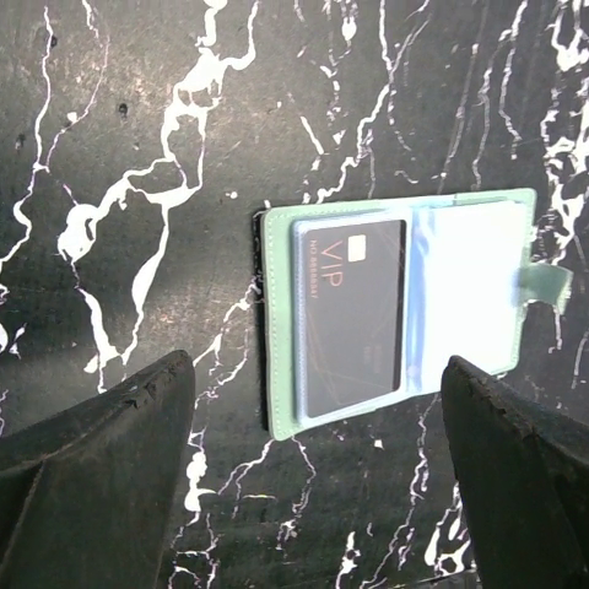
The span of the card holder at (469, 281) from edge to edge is 10.0 centimetres.
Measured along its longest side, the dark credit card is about 8.4 centimetres.
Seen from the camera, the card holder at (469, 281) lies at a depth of 26.8 centimetres.
